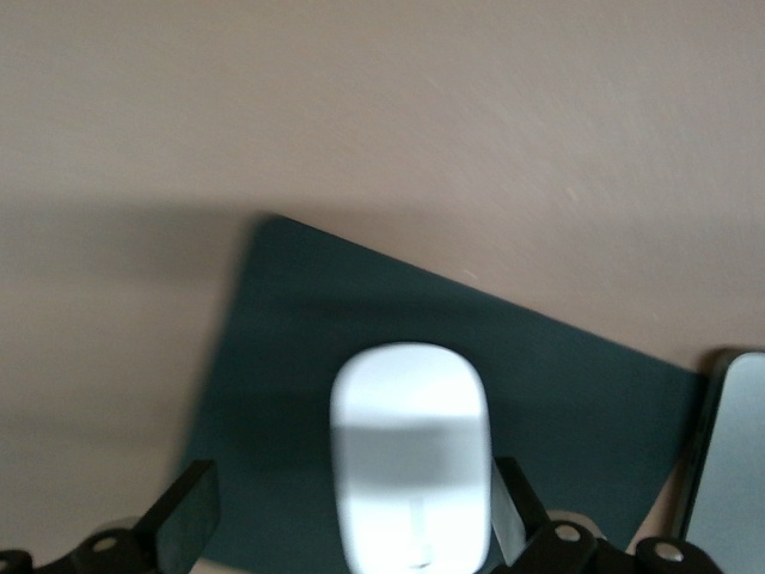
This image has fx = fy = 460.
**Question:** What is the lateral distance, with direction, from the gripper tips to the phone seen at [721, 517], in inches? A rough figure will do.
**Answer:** Close to 6 in right.

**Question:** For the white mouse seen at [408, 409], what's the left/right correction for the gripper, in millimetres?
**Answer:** 19 mm right to line up with the white mouse seen at [408, 409].

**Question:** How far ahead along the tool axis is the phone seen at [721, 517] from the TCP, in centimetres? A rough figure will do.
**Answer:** 3 cm.

